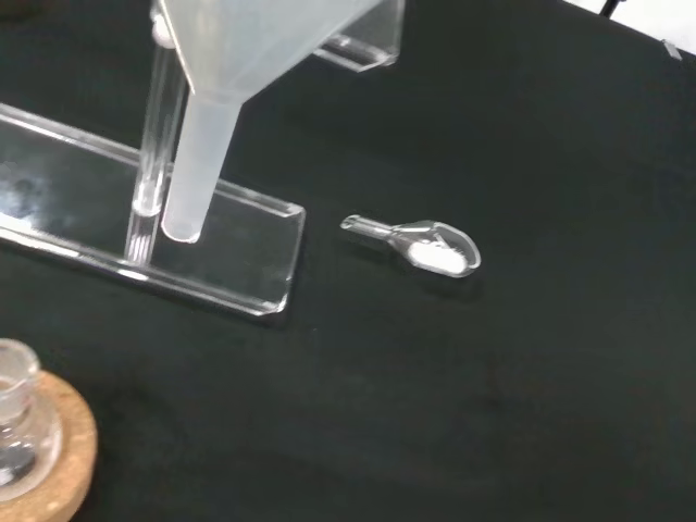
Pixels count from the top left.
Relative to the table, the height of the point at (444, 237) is 0.9 inches.
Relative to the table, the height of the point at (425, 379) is 0.0 inches.
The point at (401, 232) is 0.6 inches above the table.
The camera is 12.9 inches above the table.
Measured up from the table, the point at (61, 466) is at 1.3 inches.
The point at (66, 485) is 1.2 inches above the table.
